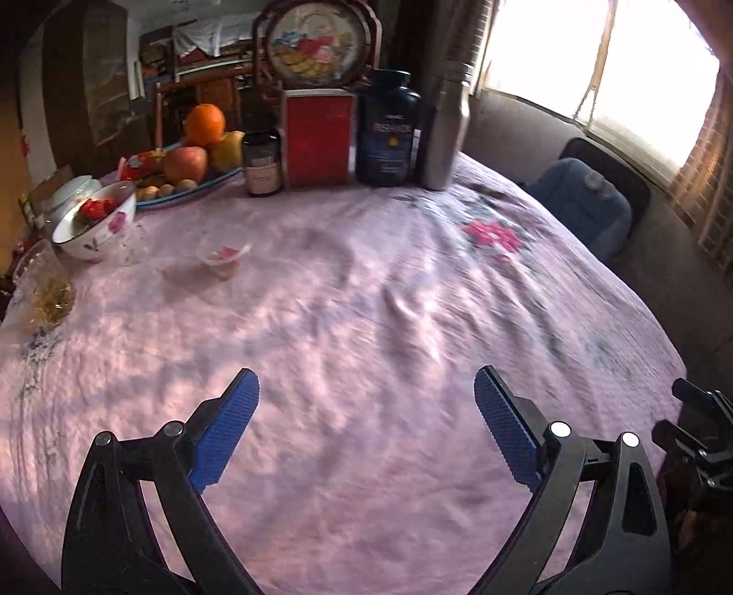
Q1. How far is the red-and-white torn lid at 223,260 from the fruit plate at 193,160?
(A) 46.5 centimetres
(B) 23.5 centimetres
A1. (B) 23.5 centimetres

Q2. If you measured from the camera, would the dark blue bottle at 387,133 or the red-and-white torn lid at 223,260 be closer?
(A) the red-and-white torn lid
(B) the dark blue bottle
A2. (A) the red-and-white torn lid

Q3. Given 47 centimetres, is the pink tablecloth at 367,321 nearer the camera than that?
(A) Yes
(B) No
A3. (A) Yes

Q4. Compute the depth of the red box at 319,137 in camera coordinates.
(A) 236.2 centimetres
(B) 64.3 centimetres
(C) 33.6 centimetres
(D) 123.3 centimetres
A4. (C) 33.6 centimetres

Q5. Order the steel flask at 447,128 and the spot at pixel 305,420 by distance to the camera: which is closest?
(A) the steel flask at 447,128
(B) the spot at pixel 305,420
A5. (B) the spot at pixel 305,420

